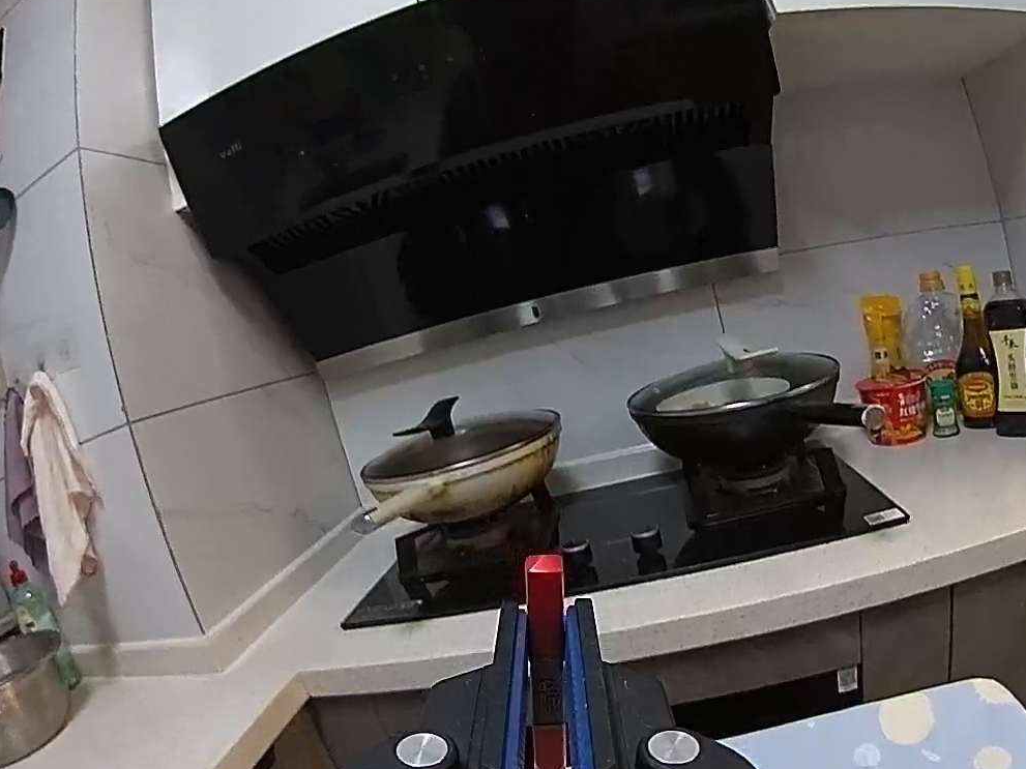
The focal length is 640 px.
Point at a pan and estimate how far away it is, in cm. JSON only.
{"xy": [737, 412], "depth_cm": 78.8}
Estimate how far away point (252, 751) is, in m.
0.603
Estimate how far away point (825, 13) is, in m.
0.646
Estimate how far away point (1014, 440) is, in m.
0.835
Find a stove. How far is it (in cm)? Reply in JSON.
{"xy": [685, 520], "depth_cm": 90.7}
